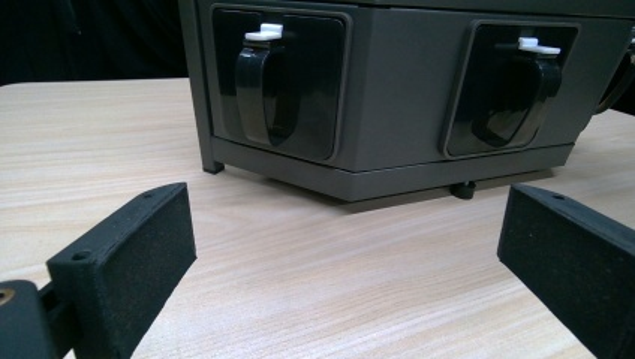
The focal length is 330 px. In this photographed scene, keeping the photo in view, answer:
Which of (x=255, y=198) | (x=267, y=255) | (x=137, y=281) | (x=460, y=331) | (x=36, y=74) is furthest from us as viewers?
(x=36, y=74)

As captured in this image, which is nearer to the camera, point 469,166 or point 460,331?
point 460,331

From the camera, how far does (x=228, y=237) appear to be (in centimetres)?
21.1

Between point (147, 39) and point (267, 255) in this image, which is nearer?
point (267, 255)

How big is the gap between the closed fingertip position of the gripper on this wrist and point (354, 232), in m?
0.116

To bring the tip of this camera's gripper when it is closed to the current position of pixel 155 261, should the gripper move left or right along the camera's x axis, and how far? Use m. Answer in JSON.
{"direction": "left", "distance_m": 0.049}

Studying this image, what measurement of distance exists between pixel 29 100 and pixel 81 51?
1.316 m

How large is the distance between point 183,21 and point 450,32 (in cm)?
18.0

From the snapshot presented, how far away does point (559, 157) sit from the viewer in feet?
1.027

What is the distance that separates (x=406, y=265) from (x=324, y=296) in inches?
2.30

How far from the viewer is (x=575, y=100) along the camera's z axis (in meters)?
0.279

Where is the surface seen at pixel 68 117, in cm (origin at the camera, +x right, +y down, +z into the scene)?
(-29.2, -7.4, 37.8)

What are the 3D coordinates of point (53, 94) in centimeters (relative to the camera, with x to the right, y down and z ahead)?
(-36.8, -11.9, 44.9)

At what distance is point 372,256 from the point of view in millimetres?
204

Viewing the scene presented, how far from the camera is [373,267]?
0.196 m

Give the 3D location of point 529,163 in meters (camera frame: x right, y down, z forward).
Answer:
(0.198, -0.015, 0.301)

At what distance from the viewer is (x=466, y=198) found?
278 mm

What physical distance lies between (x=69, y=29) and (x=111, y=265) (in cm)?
165.9

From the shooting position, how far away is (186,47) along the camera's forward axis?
23.8 centimetres

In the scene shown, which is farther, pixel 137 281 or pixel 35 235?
pixel 35 235

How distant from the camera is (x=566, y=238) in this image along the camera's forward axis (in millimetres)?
74

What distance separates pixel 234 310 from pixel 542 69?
0.236 m

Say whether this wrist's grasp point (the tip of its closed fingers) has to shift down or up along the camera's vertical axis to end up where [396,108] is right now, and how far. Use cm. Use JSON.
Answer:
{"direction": "up", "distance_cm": 5.5}

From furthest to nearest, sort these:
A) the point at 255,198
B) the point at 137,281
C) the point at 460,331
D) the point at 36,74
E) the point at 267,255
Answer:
the point at 36,74 → the point at 255,198 → the point at 267,255 → the point at 460,331 → the point at 137,281

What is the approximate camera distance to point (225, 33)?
0.214 meters

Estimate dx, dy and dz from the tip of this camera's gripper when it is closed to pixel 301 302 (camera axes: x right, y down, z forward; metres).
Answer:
(-0.018, 0.056, 0.055)

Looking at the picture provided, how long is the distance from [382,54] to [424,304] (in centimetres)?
14.3
